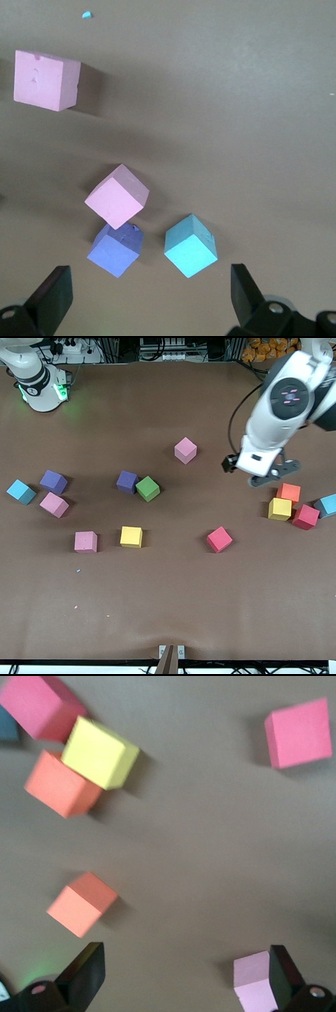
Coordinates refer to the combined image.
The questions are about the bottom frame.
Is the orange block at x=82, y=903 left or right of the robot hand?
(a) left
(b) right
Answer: a
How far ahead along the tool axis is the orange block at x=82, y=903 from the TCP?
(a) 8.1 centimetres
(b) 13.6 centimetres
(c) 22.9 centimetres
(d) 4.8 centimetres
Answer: c
